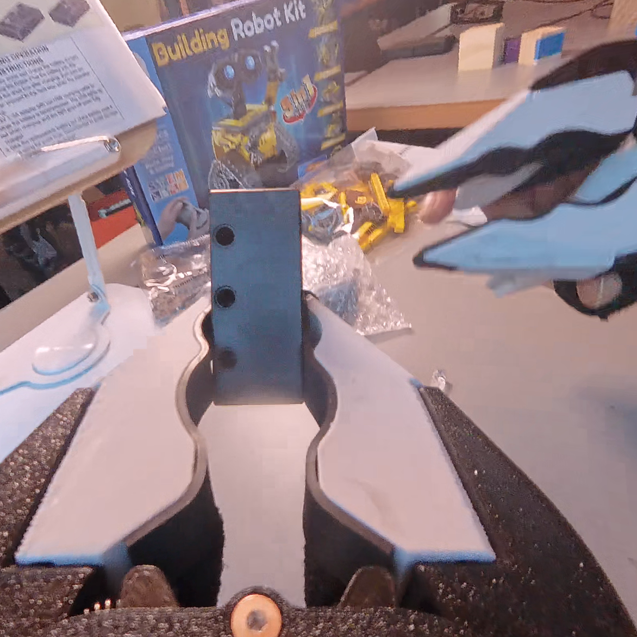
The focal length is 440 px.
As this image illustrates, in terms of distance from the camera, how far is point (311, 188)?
0.535 metres

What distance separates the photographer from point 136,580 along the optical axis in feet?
0.177

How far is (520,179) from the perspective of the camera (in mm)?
206

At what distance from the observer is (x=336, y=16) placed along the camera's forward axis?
1.884 ft

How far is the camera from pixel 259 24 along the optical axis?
1.682 ft

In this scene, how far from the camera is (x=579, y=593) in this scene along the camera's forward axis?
62mm

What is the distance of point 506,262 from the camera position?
0.164 meters

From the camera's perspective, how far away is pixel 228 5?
49.9 cm

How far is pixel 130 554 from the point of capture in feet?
0.193
